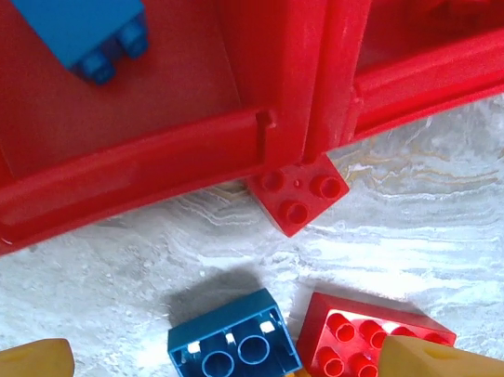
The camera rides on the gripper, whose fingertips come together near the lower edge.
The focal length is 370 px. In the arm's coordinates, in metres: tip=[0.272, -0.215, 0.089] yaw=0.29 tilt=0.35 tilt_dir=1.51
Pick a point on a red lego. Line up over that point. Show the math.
Red lego: pixel (343, 332)
Going straight down, the gripper lands at: (203, 280)
Error right in the picture ≈ 0.058 m
Error up in the picture ≈ -0.019 m
Picture right, in the arm's axes = (cos(yaw), sin(yaw)) = (cos(0.29), sin(0.29)) = (0.958, 0.286)
Picture up, in the arm's axes = (-sin(yaw), cos(yaw)) = (-0.286, 0.958)
Move = error right · picture right + error up · picture up = 0.058 · (0.958, 0.286) + (-0.019) · (-0.286, 0.958) = (0.061, -0.002) m
Target = tip + move = (0.272, -0.215) + (0.061, -0.002) = (0.333, -0.217) m
Distance to move = √(0.061² + (-0.002)²) = 0.061 m
Lined up to begin with (within 0.02 m)? 0.061 ≥ 0.02, so no
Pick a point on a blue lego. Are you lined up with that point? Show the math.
Blue lego: pixel (234, 348)
Going straight down, the gripper lands at: (203, 280)
Error right in the picture ≈ 0.012 m
Error up in the picture ≈ -0.027 m
Picture right, in the arm's axes = (cos(yaw), sin(yaw)) = (cos(0.29), sin(0.29)) = (0.958, 0.286)
Picture up, in the arm's axes = (-sin(yaw), cos(yaw)) = (-0.286, 0.958)
Move = error right · picture right + error up · picture up = 0.012 · (0.958, 0.286) + (-0.027) · (-0.286, 0.958) = (0.019, -0.022) m
Target = tip + move = (0.272, -0.215) + (0.019, -0.022) = (0.291, -0.237) m
Distance to move = √(0.019² + (-0.022)²) = 0.029 m
Lined up (within 0.02 m)? 0.029 ≥ 0.02, so no
